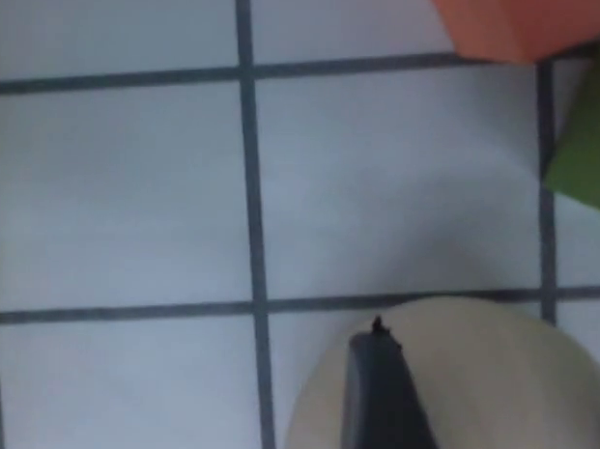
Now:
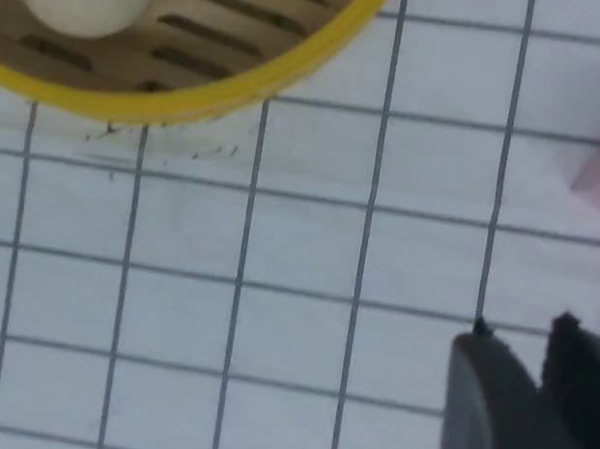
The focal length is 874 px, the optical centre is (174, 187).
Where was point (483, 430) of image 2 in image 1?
on the gripper
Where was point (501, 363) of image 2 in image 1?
on the gripper
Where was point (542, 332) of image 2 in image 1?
out of view
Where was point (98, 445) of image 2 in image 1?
out of view
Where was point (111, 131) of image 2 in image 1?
out of view
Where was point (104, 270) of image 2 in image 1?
out of view
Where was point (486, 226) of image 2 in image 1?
out of view
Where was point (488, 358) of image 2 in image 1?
on the gripper
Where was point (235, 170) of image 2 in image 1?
out of view
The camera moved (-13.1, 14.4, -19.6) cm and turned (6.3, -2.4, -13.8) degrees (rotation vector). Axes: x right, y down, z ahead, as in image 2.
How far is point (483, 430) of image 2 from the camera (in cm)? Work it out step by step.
Same point in image 1: it moves with the camera, so can't triangulate
Depth by eye ≈ 8.4 cm
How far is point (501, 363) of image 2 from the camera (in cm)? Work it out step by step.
Same point in image 1: it moves with the camera, so can't triangulate
Depth by eye ≈ 9.2 cm
